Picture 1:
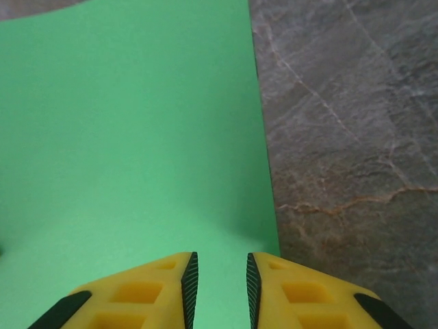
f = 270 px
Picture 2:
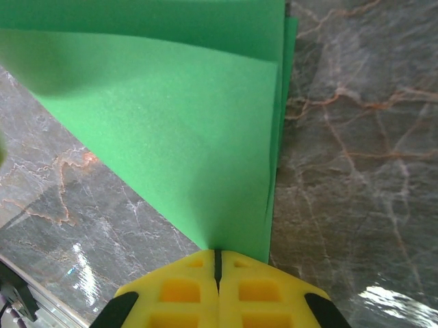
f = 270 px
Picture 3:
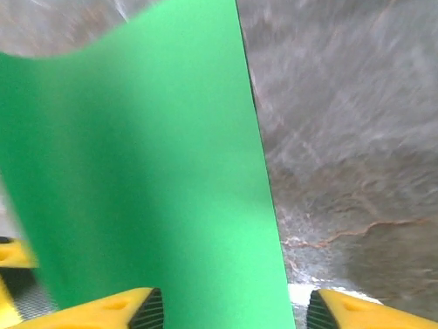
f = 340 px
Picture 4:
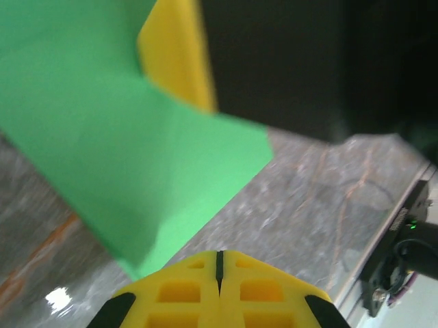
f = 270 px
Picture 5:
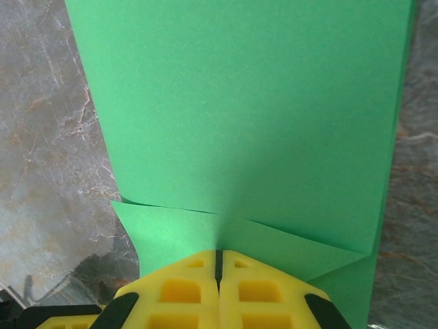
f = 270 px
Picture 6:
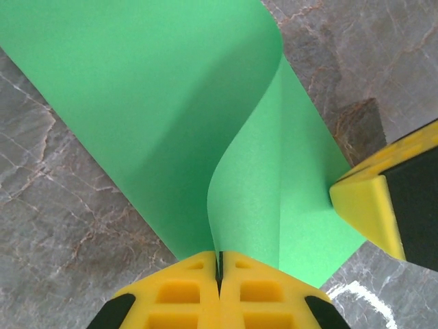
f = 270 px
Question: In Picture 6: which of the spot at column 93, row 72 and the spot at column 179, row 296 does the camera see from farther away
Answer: The spot at column 93, row 72

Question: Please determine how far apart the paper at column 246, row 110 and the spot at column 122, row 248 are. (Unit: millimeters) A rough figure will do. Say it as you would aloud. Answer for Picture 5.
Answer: One hundred six millimetres

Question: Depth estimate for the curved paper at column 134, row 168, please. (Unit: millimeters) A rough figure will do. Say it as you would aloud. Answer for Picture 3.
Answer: One hundred forty-eight millimetres

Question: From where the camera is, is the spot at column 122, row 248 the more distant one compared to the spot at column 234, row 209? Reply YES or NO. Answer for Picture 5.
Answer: YES

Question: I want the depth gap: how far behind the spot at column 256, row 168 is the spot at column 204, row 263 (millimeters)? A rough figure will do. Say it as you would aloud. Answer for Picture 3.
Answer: Twenty-three millimetres

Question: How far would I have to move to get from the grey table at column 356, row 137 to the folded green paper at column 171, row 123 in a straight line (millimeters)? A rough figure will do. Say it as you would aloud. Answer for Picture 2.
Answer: Forty-six millimetres

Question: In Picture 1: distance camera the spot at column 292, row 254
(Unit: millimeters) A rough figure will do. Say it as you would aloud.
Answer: Ninety millimetres

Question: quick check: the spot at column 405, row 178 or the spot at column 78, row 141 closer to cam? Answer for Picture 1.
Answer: The spot at column 405, row 178

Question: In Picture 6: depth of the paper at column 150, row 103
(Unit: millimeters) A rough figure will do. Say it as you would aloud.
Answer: One hundred seven millimetres

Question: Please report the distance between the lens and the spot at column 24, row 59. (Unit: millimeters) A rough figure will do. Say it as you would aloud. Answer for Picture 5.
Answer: One hundred thirty-two millimetres

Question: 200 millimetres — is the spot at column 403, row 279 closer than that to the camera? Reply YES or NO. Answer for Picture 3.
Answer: YES

